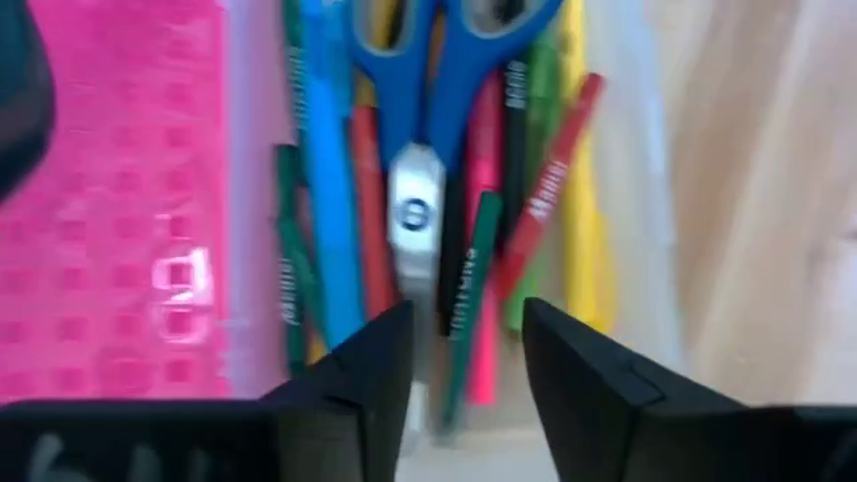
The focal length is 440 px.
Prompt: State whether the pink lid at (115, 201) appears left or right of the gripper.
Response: It's left for the pink lid at (115, 201).

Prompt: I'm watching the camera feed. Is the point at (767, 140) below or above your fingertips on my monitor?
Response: In the camera image, the point at (767, 140) is above the fingertips.

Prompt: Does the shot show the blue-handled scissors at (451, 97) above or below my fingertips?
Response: The blue-handled scissors at (451, 97) appears above the fingertips in the shot.

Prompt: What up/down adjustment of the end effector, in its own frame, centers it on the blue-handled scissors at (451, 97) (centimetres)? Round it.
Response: Shift 5 cm up.

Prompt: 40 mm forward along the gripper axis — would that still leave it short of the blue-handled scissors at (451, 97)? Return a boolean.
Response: True

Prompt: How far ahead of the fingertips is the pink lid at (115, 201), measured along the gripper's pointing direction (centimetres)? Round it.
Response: It's 5 cm.

